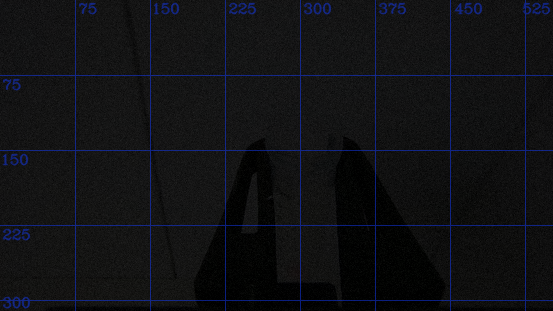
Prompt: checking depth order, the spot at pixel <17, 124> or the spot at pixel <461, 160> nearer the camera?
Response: The spot at pixel <17, 124>.

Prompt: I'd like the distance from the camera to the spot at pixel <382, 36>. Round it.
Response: Approx. 25 centimeters.

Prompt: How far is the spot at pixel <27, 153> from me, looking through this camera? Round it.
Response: Approx. 29 centimeters.

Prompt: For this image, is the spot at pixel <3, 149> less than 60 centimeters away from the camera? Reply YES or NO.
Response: YES.

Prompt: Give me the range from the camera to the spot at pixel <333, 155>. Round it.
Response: Approx. 15 centimeters.

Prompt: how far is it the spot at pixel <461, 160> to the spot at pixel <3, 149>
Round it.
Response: Approx. 50 centimeters.

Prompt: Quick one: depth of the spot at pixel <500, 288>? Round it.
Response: Approx. 33 centimeters.

